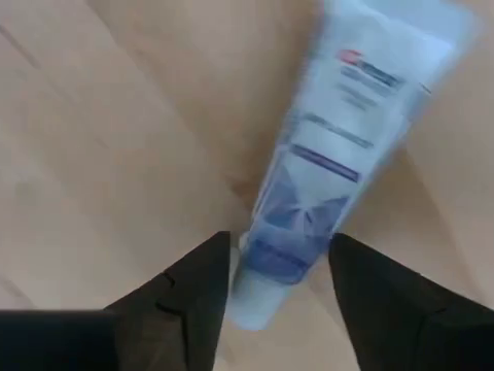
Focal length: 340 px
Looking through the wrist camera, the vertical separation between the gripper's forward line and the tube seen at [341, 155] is 3 centimetres up.
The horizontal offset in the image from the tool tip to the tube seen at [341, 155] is 1 centimetre right.
